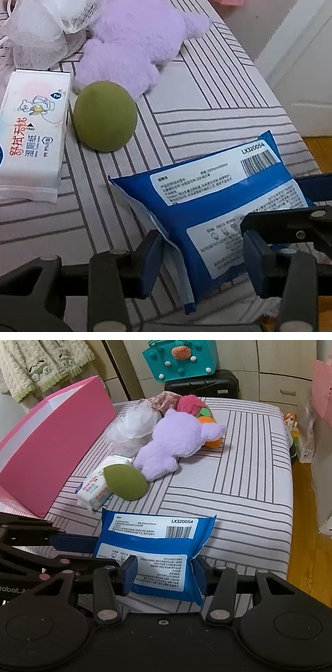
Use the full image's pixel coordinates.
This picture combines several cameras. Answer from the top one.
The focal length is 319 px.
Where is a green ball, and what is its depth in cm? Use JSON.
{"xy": [104, 116], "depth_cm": 17.7}
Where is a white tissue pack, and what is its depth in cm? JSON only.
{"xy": [26, 138], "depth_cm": 15.6}
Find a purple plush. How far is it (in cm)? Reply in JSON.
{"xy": [133, 41], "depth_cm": 21.7}
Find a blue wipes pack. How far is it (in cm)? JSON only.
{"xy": [218, 198], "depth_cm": 18.0}
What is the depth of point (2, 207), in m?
0.15
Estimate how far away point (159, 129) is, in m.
0.23
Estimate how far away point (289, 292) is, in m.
0.08
